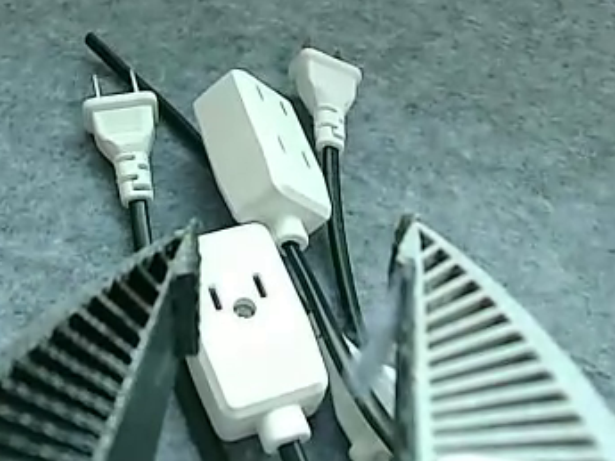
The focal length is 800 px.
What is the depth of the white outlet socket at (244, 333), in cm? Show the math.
Actual size ≈ 4.5 cm
Edges: (206, 236), (274, 410)
Size in the image = sqrt((274 - 206)^2 + (410 - 236)^2) = 187 px
Distance = focal length * actual size / size in the image = 800 * 4.5 / 187 = 19.3 cm
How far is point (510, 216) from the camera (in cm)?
24.2
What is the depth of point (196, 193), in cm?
23.7
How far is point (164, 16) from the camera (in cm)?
29.3
